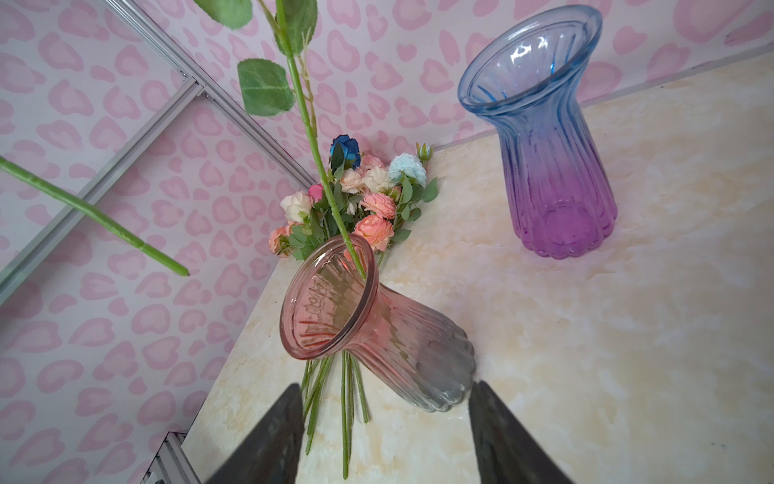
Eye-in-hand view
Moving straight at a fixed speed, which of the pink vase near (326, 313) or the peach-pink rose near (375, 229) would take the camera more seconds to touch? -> the peach-pink rose
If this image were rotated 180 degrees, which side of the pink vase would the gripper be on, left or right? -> left
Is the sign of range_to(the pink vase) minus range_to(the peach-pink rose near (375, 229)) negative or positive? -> negative
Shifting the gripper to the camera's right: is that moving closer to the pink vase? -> no
